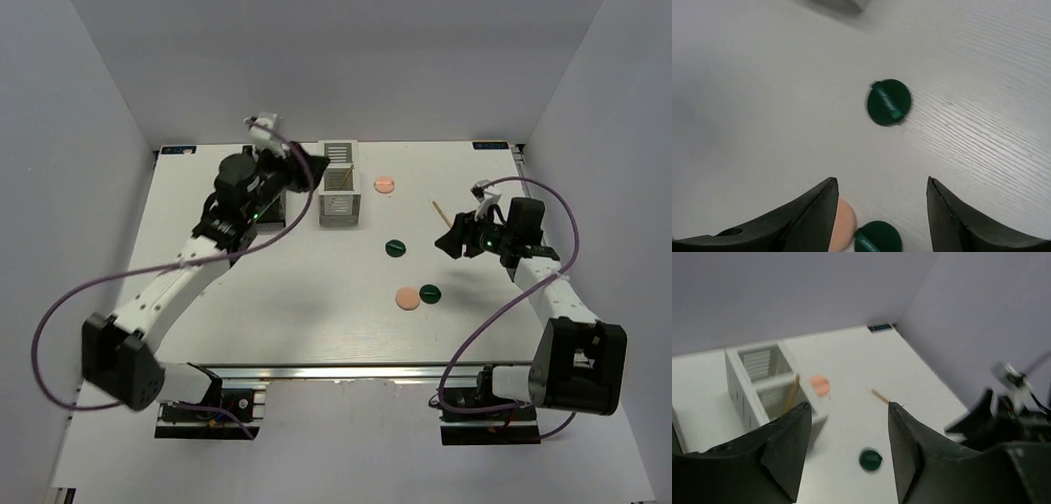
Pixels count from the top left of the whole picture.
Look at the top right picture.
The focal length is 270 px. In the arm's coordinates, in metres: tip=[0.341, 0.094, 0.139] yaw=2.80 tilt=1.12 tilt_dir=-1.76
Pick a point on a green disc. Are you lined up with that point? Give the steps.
Green disc: pixel (877, 246)
Going straight down, the gripper lands at: (926, 196)
Error right in the image ≈ -0.049 m
Error up in the image ≈ -0.049 m
Image right, in the arm's axes = (cos(yaw), sin(yaw)) = (cos(2.80), sin(2.80)) = (-0.942, 0.335)
Image up, in the arm's axes = (-sin(yaw), cos(yaw)) = (-0.335, -0.942)
Move = error right × image right + error up × image up = -0.049 × (-0.942, 0.335) + (-0.049) × (-0.335, -0.942) = (0.063, 0.030) m
Goal = tip + move = (0.341, 0.094) + (0.063, 0.030) = (0.404, 0.124) m
Length of the move = √(0.063² + 0.030²) = 0.070 m
Lined up (within 0.02 m)? 0.070 ≥ 0.02, so no
